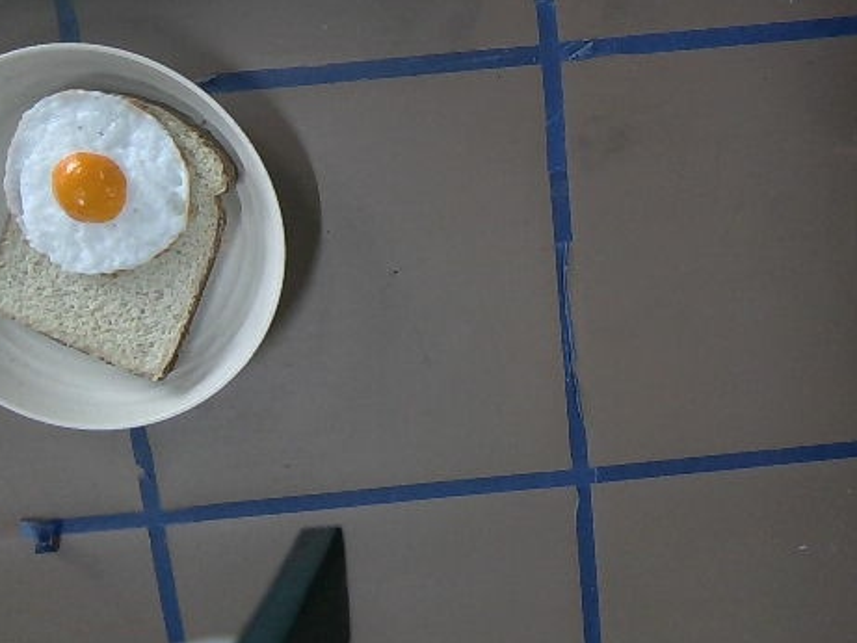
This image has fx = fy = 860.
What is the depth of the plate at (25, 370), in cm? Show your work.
True size: about 19.6 cm
Edges: (113, 49), (113, 428)
Size in the image = 428 - 49 = 379 px
Distance = focal length * true size / size in the image = 860 * 19.6 / 379 = 44.5 cm
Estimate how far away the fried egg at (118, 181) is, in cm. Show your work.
True size: about 9.2 cm
Edges: (4, 181), (188, 181)
Size in the image = 188 - 4 = 184 px
Distance = focal length * true size / size in the image = 860 * 9.2 / 184 = 43.0 cm
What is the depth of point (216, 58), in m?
0.447
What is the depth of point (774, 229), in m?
0.471
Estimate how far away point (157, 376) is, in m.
0.453
